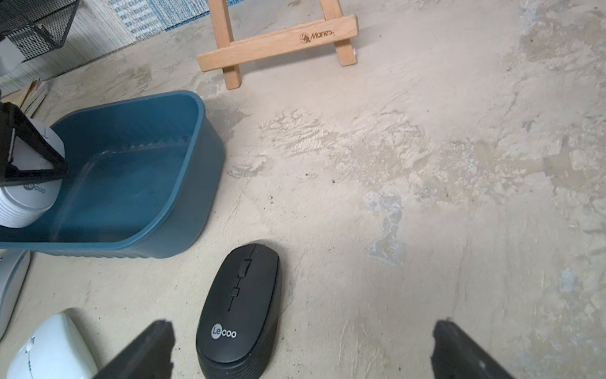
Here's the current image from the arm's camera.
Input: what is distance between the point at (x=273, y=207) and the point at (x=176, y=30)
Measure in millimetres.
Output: 428 mm
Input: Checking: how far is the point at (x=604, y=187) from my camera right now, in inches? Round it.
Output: 8 in
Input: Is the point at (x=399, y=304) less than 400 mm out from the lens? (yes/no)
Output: yes
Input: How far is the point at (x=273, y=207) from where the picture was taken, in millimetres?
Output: 294 mm
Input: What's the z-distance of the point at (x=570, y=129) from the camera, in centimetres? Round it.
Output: 24 cm
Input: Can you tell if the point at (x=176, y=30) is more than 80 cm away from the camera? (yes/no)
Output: no
